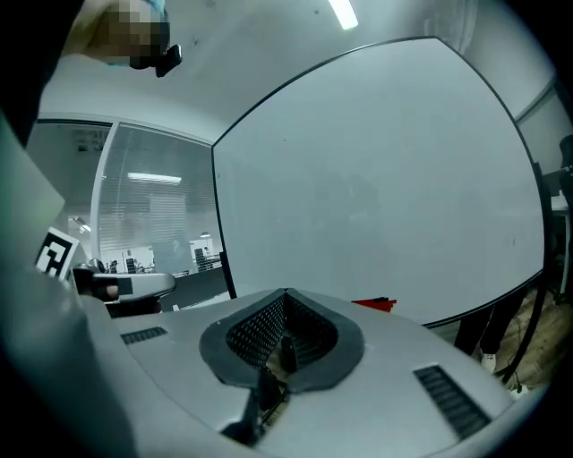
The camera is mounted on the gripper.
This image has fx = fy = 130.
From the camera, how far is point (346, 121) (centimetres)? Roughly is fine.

Roughly 27 cm from the viewpoint.

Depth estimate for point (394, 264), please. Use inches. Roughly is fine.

Roughly 9 in.

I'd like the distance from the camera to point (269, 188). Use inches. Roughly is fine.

Maybe 15 in.

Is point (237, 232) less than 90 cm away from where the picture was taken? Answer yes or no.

yes

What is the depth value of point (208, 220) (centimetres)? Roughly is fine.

Somewhere near 117 cm.

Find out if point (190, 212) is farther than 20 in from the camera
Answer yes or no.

yes

